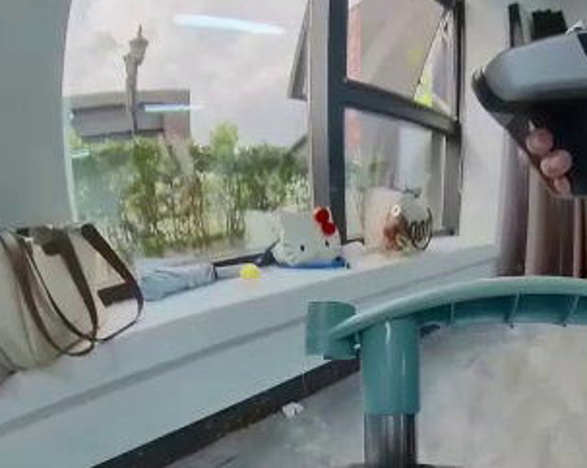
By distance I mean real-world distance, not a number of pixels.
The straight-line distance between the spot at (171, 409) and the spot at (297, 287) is 0.467 m.
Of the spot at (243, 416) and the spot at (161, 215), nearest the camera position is the spot at (243, 416).
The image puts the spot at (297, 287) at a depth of 0.839 m.
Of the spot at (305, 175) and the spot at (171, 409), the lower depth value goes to the spot at (171, 409).
